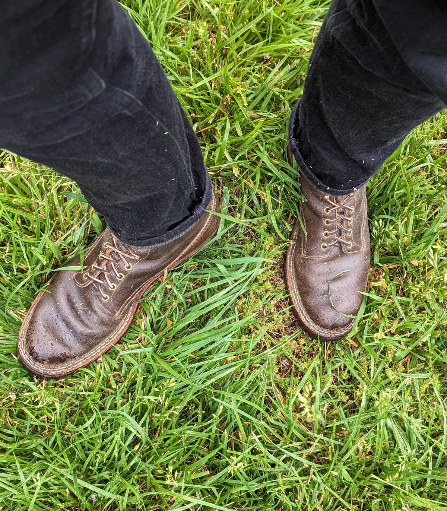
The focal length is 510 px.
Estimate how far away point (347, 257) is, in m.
0.64
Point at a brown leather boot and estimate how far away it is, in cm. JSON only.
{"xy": [100, 298], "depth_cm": 61.8}
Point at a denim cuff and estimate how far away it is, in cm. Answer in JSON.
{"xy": [178, 227], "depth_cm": 54.6}
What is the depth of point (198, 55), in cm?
67.4
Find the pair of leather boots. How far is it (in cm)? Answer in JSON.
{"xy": [135, 270], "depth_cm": 59.9}
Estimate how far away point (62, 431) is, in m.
0.62
